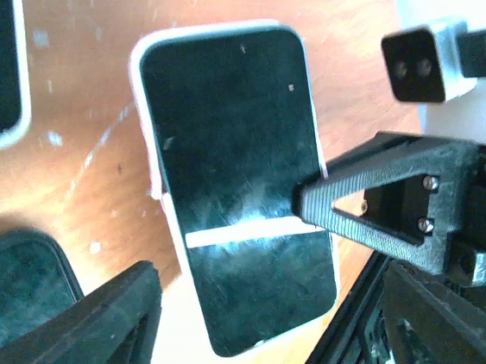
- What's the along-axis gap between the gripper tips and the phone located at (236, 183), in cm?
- 5.7 cm.
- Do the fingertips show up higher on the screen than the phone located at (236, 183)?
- No.
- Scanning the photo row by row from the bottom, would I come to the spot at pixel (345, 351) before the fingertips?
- Yes.
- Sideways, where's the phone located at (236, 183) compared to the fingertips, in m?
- Left: 0.016 m.
